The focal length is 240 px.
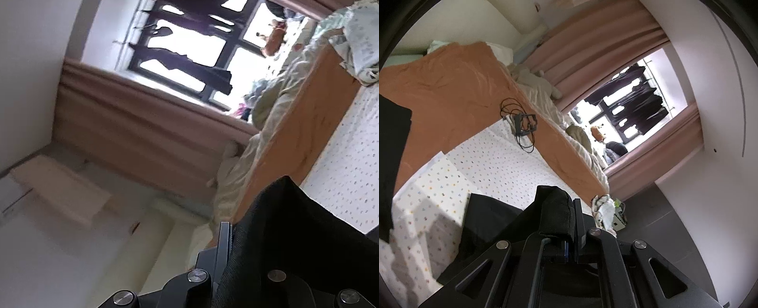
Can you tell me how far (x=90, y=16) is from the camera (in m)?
1.715

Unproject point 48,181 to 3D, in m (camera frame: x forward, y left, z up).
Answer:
(1.697, 1.164, -0.197)

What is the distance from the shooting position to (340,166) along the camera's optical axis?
22.03 inches

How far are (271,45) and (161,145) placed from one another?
4.453 feet

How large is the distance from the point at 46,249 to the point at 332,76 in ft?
6.399

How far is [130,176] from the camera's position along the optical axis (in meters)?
2.130

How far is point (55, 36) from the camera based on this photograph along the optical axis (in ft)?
5.069

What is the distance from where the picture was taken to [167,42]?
2.329 metres

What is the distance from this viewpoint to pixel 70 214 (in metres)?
1.519

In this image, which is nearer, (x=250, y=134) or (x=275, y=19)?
(x=250, y=134)

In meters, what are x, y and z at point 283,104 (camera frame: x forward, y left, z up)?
(0.920, -0.383, 0.211)

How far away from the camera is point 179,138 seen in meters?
1.862

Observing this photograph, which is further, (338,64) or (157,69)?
(157,69)

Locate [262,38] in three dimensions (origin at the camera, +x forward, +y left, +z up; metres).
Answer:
(2.172, -0.704, 1.206)

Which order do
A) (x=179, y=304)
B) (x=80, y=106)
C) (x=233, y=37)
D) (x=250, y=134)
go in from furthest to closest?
(x=233, y=37)
(x=80, y=106)
(x=250, y=134)
(x=179, y=304)

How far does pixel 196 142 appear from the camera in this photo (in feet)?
6.043

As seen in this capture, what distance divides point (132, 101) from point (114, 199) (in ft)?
2.841

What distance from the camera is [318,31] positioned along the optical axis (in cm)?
93.8

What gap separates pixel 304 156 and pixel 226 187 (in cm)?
64.2

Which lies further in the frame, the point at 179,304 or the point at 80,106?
the point at 80,106

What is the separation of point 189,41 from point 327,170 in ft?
7.071

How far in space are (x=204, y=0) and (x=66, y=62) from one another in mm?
1316

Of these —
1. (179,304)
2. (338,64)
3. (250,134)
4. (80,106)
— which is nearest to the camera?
(179,304)
